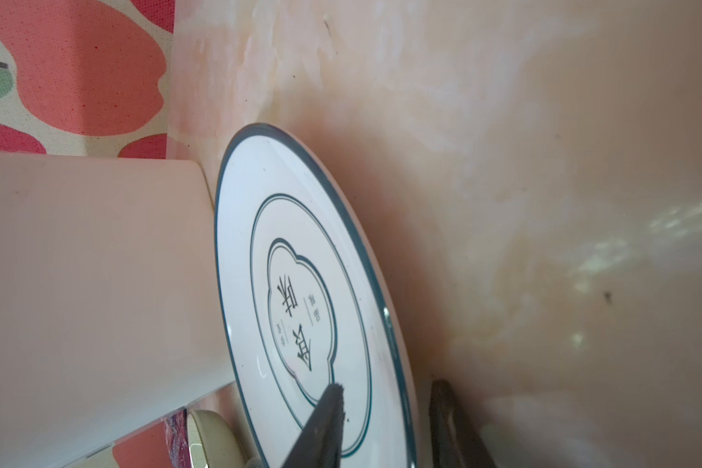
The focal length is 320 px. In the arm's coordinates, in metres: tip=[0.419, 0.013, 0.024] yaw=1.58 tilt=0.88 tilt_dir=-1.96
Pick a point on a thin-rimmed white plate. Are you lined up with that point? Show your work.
Thin-rimmed white plate: at (313, 332)
Where the gripper would land if lowered straight down: (415, 384)
Gap right in the picture ≈ -0.055 m
Gap up in the picture ≈ -0.002 m
Picture right, in the arm's axes = (cos(yaw), sin(yaw)) = (cos(1.58), sin(1.58)) = (-0.009, 1.000)
Picture up, in the arm's axes = (-sin(yaw), cos(yaw)) = (-1.000, -0.009)
Move = gap right · picture right + gap up · picture up = -0.055 · (-0.009, 1.000) + (-0.002) · (-1.000, -0.009) = (0.002, -0.055) m
Target = tip + move = (0.419, 0.013) + (0.002, -0.055) = (0.421, -0.042) m
Length of the move = √(0.002² + (-0.055)²) = 0.055 m
Lined up (within 0.02 m)? 0.055 ≥ 0.02, so no
